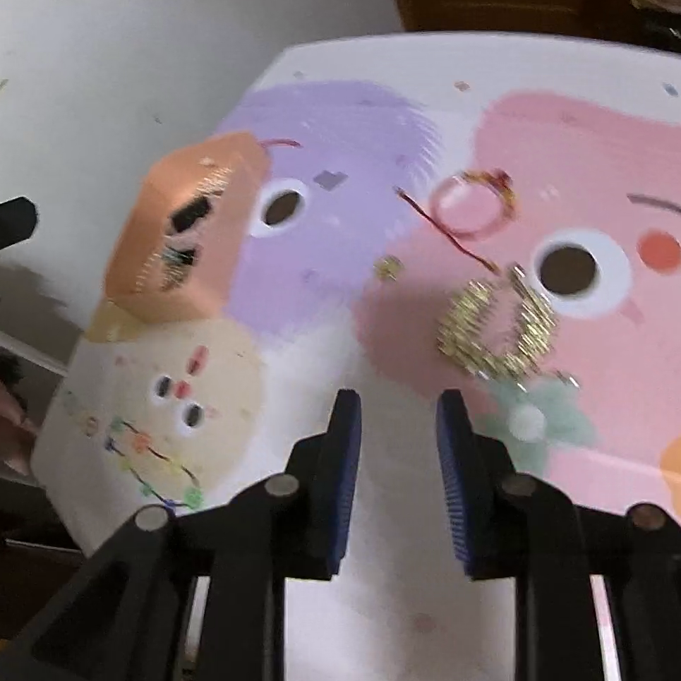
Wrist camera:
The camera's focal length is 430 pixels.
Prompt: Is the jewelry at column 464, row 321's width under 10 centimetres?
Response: yep

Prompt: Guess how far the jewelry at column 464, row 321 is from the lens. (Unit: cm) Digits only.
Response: 27.0

